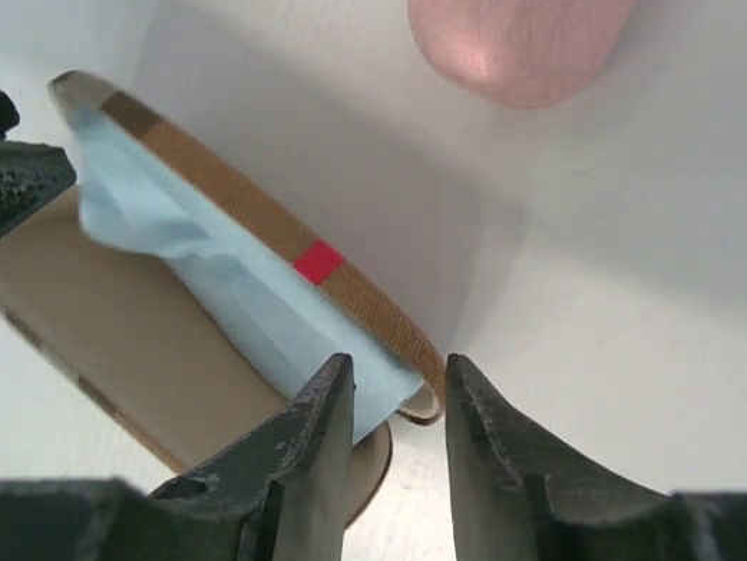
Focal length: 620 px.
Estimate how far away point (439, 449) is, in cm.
22.1
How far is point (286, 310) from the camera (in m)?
0.205
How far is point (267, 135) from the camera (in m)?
0.223
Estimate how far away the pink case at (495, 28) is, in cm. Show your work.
Actual span ≈ 5.9 cm
Opposite edges: (412, 28), (621, 28)
Apparent span = 621 − 412 = 209 px
Distance = focal length × actual span / apparent span = 620 × 5.9 / 209 = 17.5 cm
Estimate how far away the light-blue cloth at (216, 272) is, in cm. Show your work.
Actual span ≈ 12.3 cm
Opposite edges: (83, 163), (389, 414)
Apparent span = √((389 − 83)² + (414 − 163)²) = 396 px
Distance = focal length × actual span / apparent span = 620 × 12.3 / 396 = 19.3 cm
